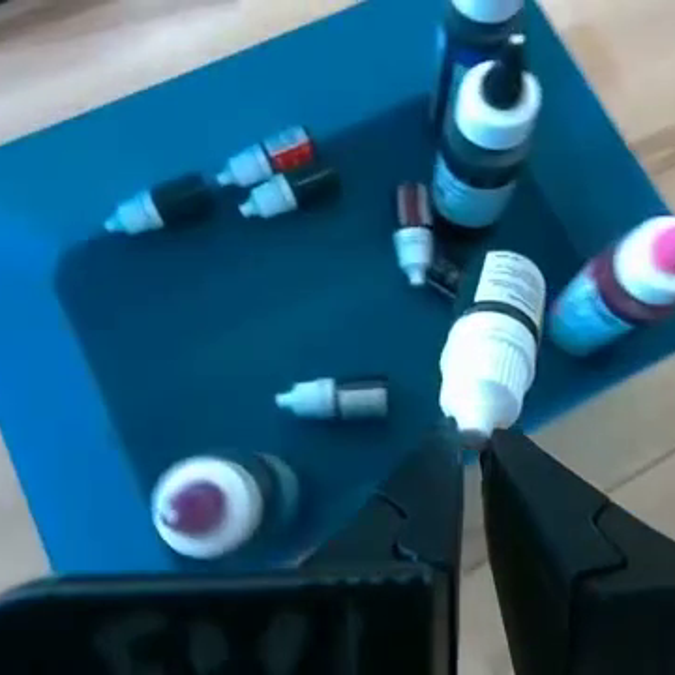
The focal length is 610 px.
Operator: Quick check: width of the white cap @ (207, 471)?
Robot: 3.2cm
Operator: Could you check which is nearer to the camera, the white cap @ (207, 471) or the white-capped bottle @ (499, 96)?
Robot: the white cap
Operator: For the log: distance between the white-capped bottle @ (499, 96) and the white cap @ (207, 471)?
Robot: 15.8cm
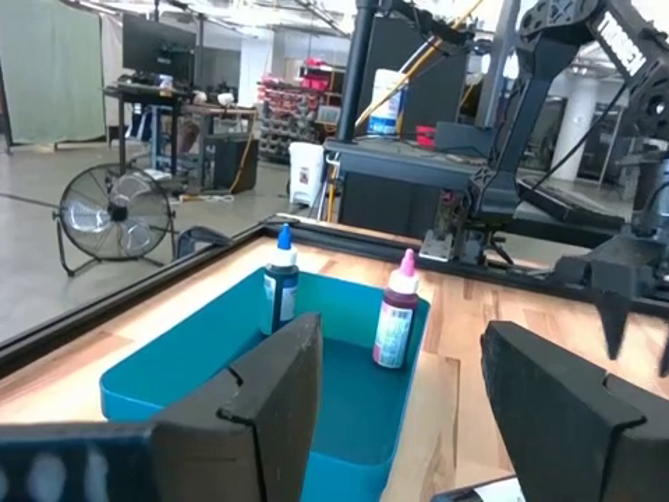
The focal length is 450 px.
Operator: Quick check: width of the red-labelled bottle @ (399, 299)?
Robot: 3.2cm
